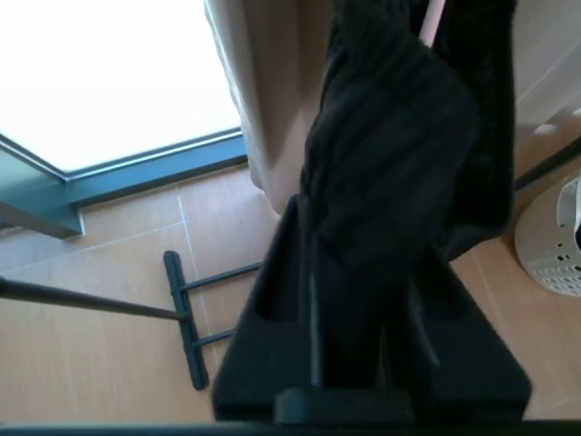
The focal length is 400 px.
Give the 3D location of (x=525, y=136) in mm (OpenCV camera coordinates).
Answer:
(638, -222, 1016)

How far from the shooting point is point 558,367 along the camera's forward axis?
1107 mm

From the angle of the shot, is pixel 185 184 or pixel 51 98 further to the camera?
pixel 185 184

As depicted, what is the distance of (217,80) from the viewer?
3.217 feet

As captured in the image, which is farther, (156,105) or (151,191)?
(151,191)

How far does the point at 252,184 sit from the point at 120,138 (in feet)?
1.339

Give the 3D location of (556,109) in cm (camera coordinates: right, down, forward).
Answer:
(61.3, -25.1, 85.8)

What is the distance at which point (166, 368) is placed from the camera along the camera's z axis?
1.133m

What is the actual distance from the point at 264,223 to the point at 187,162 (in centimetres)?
31.3

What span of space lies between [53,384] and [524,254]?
1.423 meters

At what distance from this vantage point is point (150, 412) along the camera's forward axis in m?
1.099

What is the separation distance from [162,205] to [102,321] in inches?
15.25

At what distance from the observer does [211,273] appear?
1.212 metres

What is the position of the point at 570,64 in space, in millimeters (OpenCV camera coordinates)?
(536, -294, 708)

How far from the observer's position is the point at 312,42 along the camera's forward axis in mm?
541

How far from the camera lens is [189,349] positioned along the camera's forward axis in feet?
3.740

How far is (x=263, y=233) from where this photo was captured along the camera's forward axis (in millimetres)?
1246

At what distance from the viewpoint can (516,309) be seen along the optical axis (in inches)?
45.73

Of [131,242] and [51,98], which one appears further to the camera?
[131,242]

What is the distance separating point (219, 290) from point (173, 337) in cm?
18.4

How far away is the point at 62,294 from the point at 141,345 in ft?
2.176
